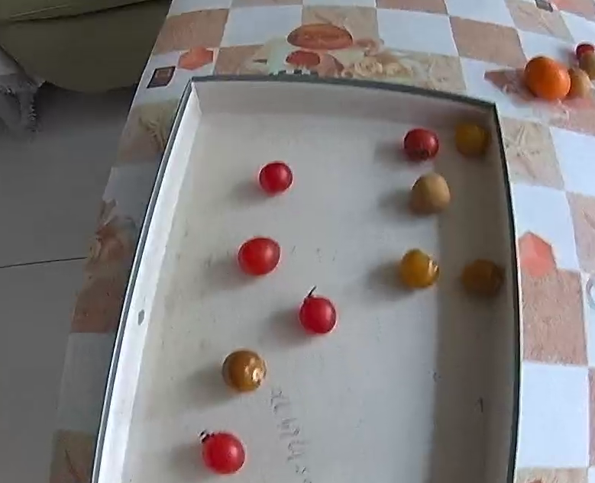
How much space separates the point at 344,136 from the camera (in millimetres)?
321

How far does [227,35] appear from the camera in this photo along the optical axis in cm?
38.7

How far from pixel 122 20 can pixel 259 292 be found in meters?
0.811

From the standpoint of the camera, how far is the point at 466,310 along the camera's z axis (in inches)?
10.20

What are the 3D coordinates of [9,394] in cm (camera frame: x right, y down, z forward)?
(-60.0, 28.5, 80.9)

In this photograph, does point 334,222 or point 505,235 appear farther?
point 334,222

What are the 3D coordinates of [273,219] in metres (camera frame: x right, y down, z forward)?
(-0.015, -0.014, 0.292)

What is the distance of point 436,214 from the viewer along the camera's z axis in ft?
0.947

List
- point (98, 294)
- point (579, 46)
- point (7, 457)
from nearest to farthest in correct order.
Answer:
point (98, 294) → point (579, 46) → point (7, 457)

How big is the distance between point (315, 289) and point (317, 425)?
0.077 metres

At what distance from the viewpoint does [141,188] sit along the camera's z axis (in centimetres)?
31.5

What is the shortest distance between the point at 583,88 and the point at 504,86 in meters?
0.071

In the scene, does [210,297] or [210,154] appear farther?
[210,154]

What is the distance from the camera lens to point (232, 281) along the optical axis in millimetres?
273

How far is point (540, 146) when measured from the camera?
1.052 ft

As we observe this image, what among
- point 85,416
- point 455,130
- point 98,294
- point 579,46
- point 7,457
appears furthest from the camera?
point 7,457

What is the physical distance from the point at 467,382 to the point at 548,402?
56 mm

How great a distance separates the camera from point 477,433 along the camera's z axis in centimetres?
22.7

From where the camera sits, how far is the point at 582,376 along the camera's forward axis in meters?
0.243

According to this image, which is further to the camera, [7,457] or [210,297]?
[7,457]

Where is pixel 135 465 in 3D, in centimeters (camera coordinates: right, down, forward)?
(-9.0, 12.1, 22.7)

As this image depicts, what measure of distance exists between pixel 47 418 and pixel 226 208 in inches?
29.38

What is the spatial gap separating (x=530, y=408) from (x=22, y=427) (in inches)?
36.08
